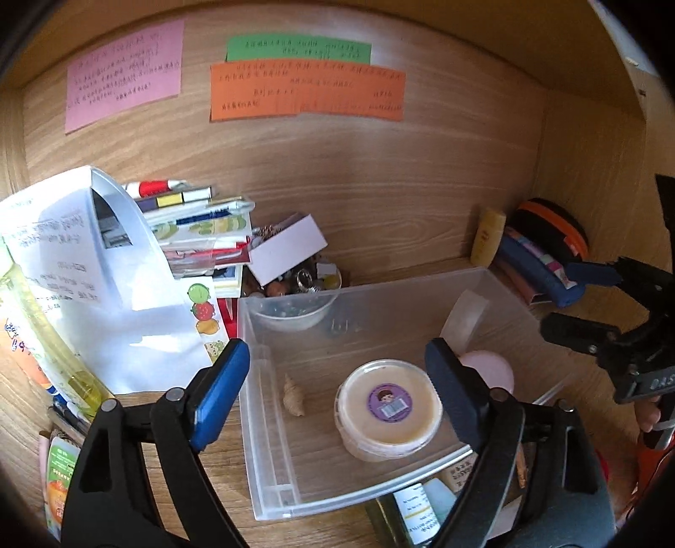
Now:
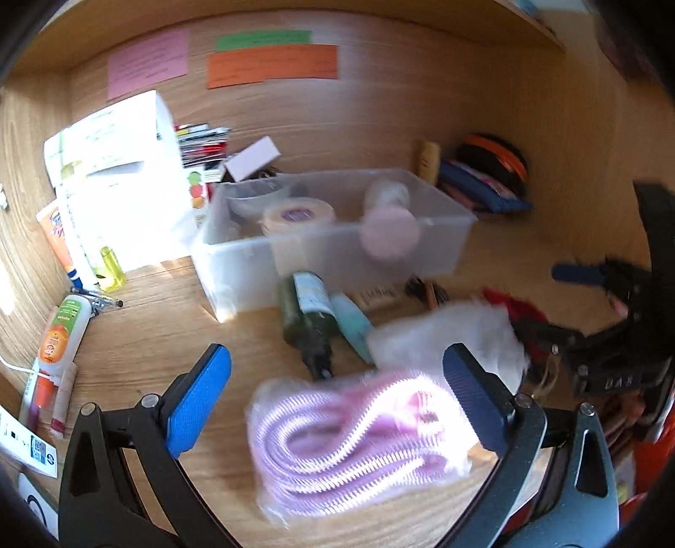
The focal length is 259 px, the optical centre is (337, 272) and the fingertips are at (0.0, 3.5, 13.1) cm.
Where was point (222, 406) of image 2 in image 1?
out of view
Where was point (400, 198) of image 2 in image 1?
[483, 316]
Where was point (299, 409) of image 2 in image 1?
out of view
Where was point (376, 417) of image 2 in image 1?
out of view
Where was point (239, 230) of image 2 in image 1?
[270, 354]
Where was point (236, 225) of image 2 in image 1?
[266, 349]
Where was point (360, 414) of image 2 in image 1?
out of view
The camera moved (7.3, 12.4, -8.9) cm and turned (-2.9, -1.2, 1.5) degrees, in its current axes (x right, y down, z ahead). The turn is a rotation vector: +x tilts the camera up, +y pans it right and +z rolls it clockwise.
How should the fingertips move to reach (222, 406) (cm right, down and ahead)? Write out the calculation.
Same point in image 1: out of view, so can't triangulate
Depth by eye ≈ 15.2 cm
Right of the camera ≈ -8.1 cm
Down from the camera ≈ 9.5 cm
From the fingertips = (right, down, depth) − fingertips = (-8.1, 9.5, 15.2) − (0.0, 3.5, 13.1) = (-8.1, 6.0, 2.1) cm
Between the fingers? no
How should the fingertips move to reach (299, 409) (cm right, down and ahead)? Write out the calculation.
Same point in image 1: out of view, so can't triangulate
Depth by eye ≈ 12.4 cm
Right of the camera ≈ -2.0 cm
Down from the camera ≈ 7.4 cm
From the fingertips = (right, down, depth) − fingertips = (-2.0, 7.4, 12.4) − (0.0, 3.5, 13.1) = (-2.0, 3.9, -0.7) cm
Between the fingers? no
